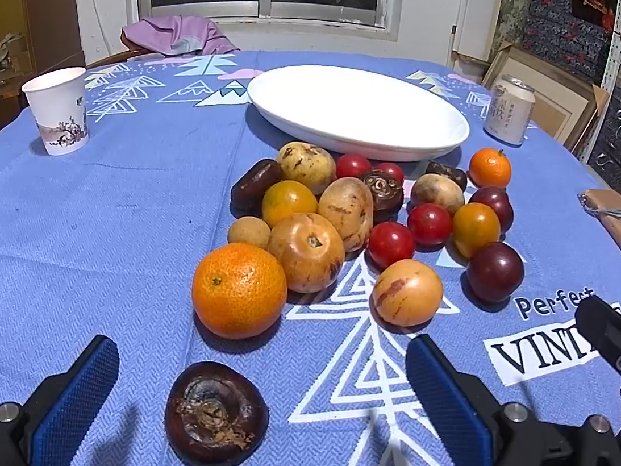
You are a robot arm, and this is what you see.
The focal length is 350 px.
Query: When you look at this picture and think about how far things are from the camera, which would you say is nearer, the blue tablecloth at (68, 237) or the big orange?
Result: big orange
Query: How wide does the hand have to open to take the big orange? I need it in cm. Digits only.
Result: 4.5
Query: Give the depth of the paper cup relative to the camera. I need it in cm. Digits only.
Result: 29.4
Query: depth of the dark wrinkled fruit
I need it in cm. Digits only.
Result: 12.6
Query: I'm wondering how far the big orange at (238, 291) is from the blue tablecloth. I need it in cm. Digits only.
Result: 15.3
